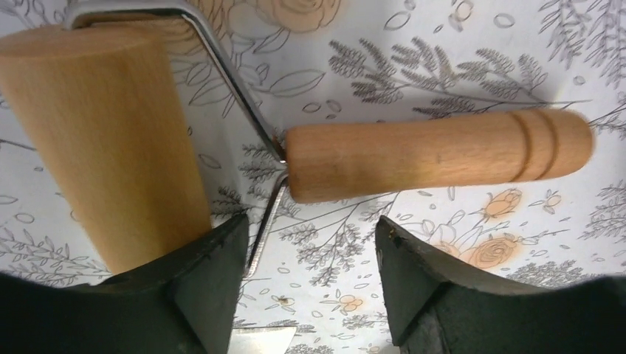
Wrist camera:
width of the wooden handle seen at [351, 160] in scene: 26 millimeters
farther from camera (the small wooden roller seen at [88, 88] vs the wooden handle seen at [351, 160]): the wooden handle
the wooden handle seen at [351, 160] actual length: 118 millimeters
